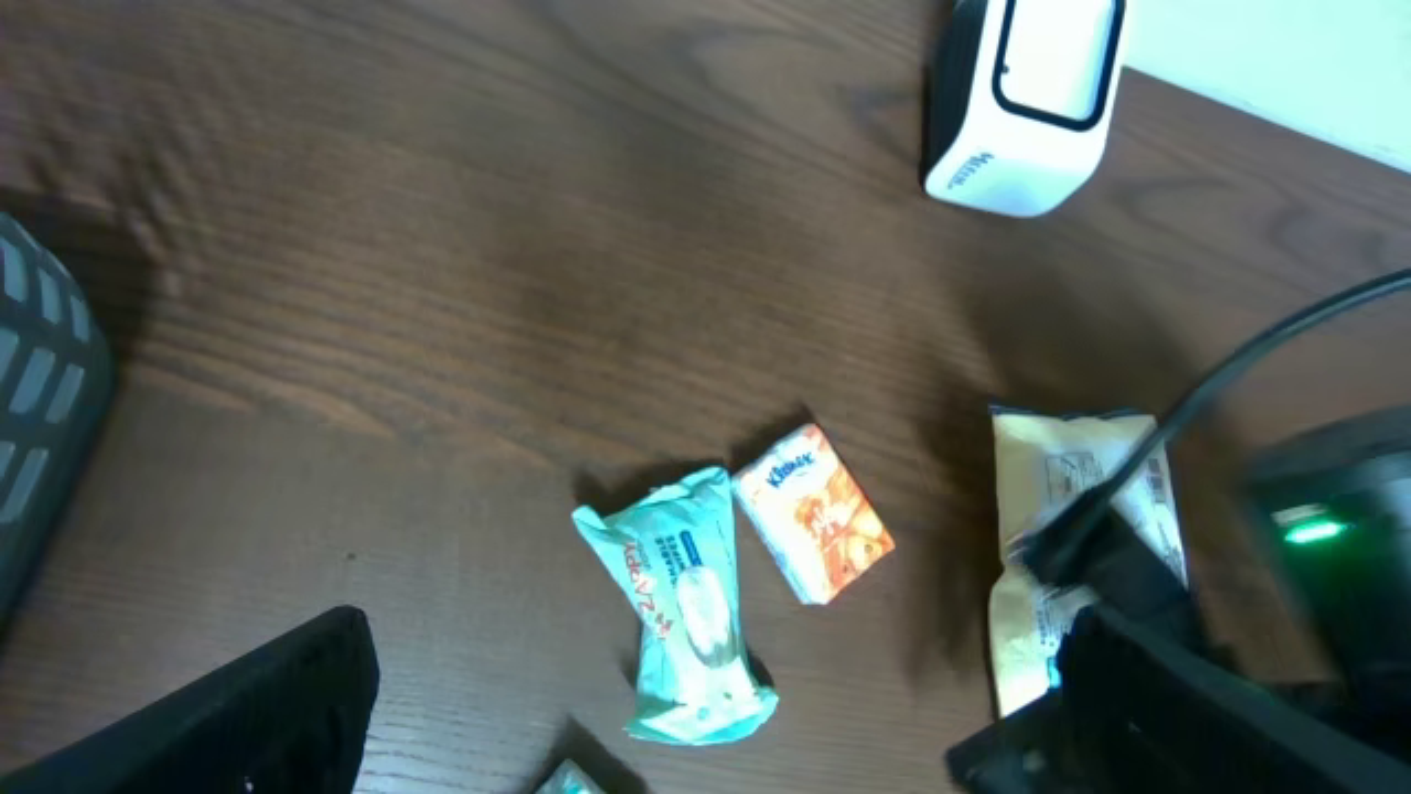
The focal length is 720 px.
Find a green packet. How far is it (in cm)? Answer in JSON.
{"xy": [664, 543], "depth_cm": 31.5}
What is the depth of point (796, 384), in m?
0.386
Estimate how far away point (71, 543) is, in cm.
28.7
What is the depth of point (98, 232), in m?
0.310
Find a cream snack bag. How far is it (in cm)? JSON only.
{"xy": [1054, 453], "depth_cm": 37.4}
